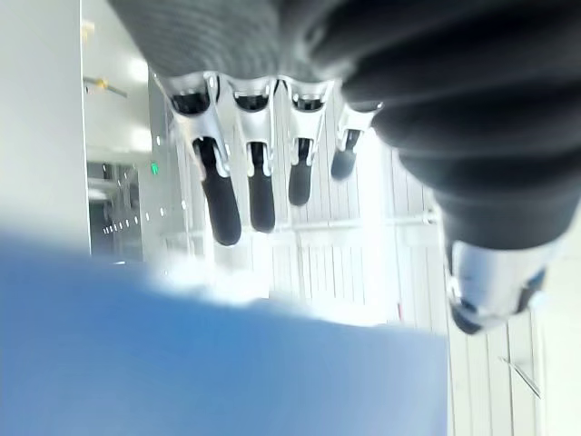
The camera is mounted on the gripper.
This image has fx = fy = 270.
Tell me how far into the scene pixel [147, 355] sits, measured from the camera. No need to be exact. 7 cm
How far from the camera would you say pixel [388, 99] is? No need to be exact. 6 cm
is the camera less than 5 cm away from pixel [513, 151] no
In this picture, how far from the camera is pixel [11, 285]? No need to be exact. 6 cm
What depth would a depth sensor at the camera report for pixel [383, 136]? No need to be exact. 7 cm
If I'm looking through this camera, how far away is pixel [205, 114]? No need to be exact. 12 cm
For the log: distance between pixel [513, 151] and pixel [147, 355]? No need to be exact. 10 cm
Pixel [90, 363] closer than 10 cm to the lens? yes
